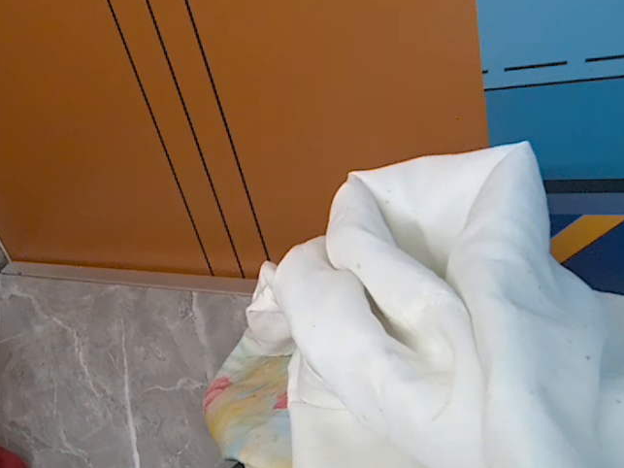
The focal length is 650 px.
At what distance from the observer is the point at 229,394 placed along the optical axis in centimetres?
43.2

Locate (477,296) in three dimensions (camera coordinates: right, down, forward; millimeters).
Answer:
(61, 24, 264)

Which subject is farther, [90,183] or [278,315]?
[90,183]

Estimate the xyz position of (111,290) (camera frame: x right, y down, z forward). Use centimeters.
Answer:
(-21.0, 5.5, 64.8)

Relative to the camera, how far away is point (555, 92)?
0.441 metres

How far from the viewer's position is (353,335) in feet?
0.929

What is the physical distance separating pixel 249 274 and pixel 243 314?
0.264ft

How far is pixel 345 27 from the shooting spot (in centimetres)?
46.7

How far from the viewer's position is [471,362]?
23.9 cm

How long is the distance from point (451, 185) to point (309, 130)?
0.560 ft

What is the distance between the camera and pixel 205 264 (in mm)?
660

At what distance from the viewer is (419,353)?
0.280m

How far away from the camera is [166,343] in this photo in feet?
1.839

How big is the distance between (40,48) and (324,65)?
27.5 centimetres

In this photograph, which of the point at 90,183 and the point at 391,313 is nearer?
the point at 391,313

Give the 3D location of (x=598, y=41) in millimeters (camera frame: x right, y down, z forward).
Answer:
(158, -101, 417)

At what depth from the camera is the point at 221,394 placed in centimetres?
44.0

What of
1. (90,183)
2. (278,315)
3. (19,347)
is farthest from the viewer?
(90,183)

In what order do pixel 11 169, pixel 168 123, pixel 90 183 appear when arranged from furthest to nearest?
pixel 11 169
pixel 90 183
pixel 168 123

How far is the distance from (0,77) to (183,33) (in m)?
0.233

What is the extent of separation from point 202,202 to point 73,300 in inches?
6.94

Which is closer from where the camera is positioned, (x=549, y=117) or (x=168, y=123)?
(x=549, y=117)

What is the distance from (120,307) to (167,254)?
0.079m
